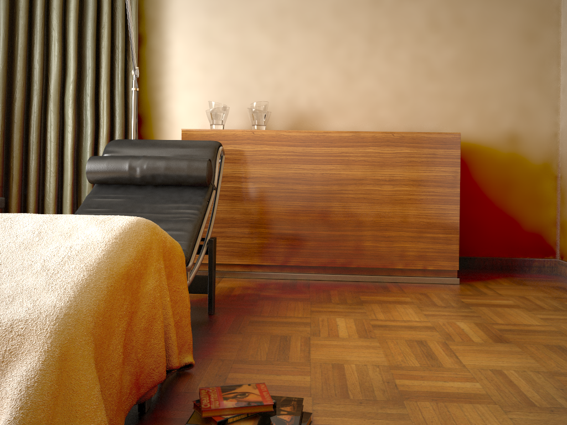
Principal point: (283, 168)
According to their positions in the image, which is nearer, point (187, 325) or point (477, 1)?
point (187, 325)

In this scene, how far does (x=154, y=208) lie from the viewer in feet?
7.00

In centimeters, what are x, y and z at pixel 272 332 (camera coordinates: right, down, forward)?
(-5, 66, 195)

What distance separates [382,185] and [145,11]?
80.6 inches

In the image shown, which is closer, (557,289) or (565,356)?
(565,356)

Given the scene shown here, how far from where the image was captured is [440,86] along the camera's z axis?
3.33m

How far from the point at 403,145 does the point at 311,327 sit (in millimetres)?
1325

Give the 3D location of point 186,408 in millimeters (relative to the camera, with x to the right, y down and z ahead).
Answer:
(-262, 646, 1317)

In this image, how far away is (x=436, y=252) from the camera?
2887 millimetres

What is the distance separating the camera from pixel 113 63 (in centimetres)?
315

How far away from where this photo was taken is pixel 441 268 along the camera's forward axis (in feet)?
9.47

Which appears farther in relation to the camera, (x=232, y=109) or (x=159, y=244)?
(x=232, y=109)

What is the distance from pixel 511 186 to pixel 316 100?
144 centimetres

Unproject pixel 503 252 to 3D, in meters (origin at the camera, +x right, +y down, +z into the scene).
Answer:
(1.48, 0.57, 3.30)

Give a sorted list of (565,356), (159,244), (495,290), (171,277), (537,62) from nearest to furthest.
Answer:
(159,244) → (171,277) → (565,356) → (495,290) → (537,62)

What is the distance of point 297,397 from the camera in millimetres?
1395

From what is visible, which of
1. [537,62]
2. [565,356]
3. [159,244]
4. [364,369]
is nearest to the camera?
[159,244]

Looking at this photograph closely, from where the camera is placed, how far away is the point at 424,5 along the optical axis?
11.0 feet

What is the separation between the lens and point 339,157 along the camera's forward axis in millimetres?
2923

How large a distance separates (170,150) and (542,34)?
8.56 ft

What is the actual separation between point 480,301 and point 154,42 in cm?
265

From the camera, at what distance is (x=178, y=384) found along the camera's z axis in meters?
1.46

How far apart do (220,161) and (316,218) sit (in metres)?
0.72
